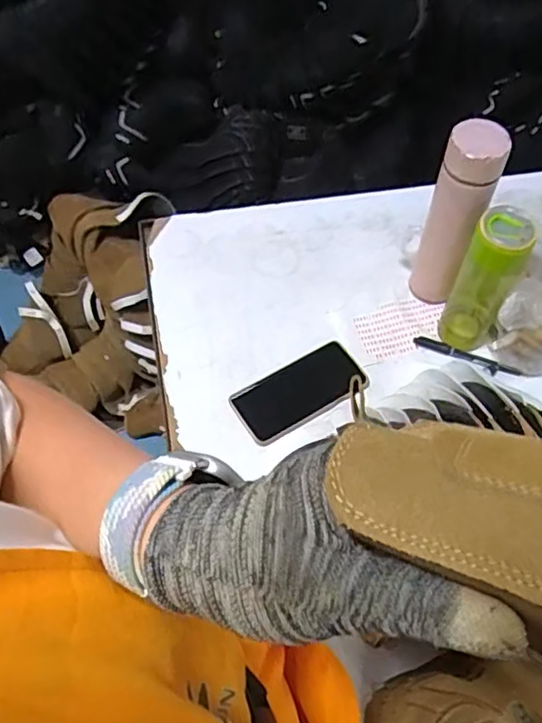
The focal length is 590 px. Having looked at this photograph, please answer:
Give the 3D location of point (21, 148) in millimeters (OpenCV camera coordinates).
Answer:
(-626, -525, 1649)

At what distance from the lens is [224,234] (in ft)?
3.000

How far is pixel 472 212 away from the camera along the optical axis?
693mm

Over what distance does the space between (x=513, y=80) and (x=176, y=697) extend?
5.995 ft

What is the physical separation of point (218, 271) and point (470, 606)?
2.450 ft

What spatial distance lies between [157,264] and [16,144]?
3.239 ft

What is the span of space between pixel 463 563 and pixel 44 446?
218mm

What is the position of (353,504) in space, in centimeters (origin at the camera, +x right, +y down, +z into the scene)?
(2.5, 4.4, 17.6)

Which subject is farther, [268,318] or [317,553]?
[268,318]

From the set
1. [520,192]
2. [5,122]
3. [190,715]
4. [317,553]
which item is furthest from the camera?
[5,122]

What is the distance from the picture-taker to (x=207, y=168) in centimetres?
151.3

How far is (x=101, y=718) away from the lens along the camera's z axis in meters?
0.202

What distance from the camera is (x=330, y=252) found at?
89.2cm

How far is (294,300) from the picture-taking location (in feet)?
2.740

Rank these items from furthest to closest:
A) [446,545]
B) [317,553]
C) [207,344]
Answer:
[207,344]
[317,553]
[446,545]

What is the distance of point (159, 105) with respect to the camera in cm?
166.9

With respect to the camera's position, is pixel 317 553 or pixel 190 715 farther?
pixel 190 715

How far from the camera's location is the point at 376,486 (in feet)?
0.572

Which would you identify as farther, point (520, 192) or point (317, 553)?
point (520, 192)

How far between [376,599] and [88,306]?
1584mm

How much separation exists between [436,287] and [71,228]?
1.094 m

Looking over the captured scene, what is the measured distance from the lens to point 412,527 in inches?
6.44

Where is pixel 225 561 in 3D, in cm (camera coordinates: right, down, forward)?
(-1.5, 6.7, 19.3)
